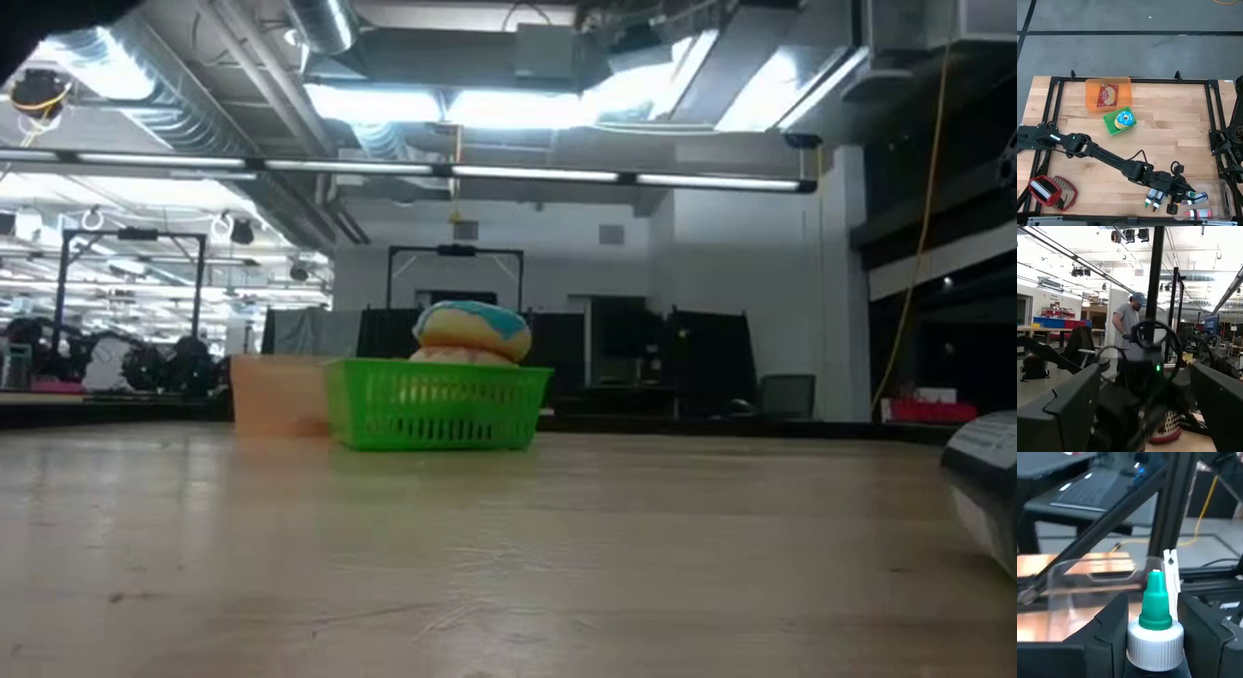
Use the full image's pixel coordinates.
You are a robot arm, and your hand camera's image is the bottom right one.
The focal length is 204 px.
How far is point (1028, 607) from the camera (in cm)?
31.6
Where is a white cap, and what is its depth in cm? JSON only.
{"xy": [1152, 648], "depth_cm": 7.9}
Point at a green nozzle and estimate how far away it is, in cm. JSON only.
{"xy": [1155, 601], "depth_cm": 8.5}
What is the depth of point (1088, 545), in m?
0.275
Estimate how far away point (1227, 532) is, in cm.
284.8
